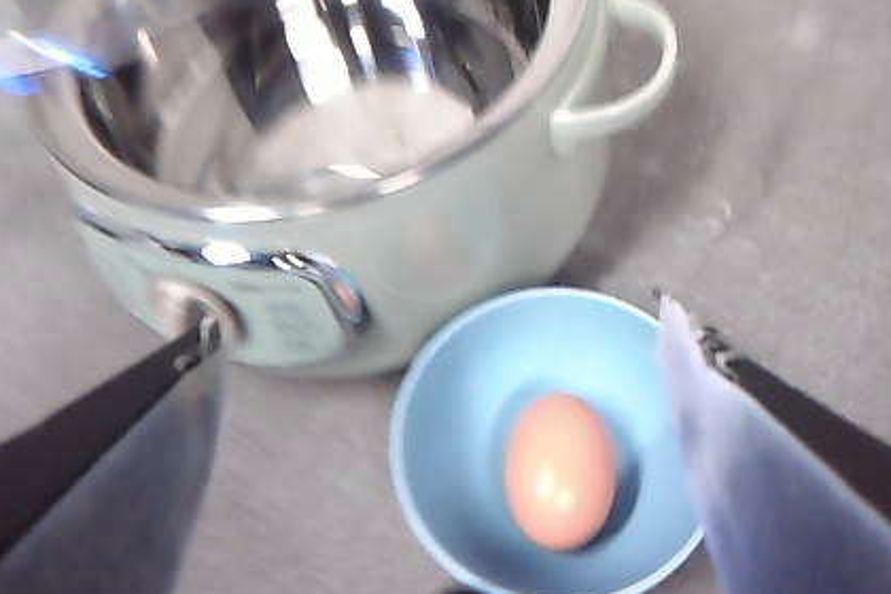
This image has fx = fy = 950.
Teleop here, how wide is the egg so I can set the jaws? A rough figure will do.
43 mm.
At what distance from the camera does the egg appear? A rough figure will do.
351 mm.
